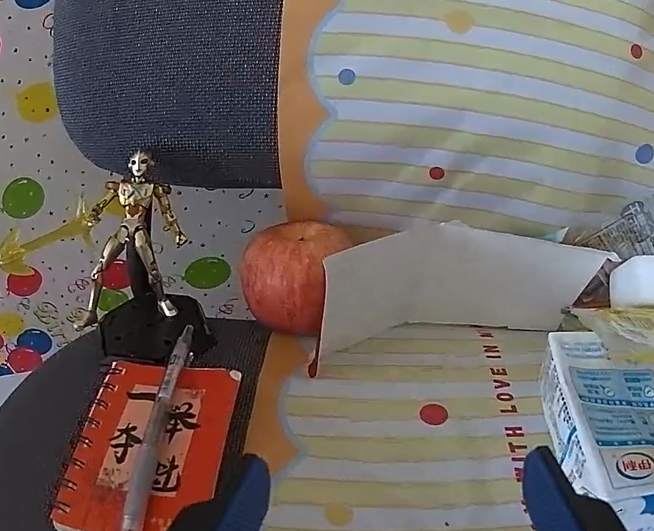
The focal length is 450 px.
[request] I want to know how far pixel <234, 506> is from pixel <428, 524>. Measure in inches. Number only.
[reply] 4.7
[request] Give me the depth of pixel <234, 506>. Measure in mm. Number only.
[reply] 89
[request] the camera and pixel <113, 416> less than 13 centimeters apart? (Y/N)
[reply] N.
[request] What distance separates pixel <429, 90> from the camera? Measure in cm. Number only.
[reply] 24.6
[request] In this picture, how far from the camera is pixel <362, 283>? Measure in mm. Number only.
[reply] 241
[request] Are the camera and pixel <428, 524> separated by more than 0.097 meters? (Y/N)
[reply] Y.
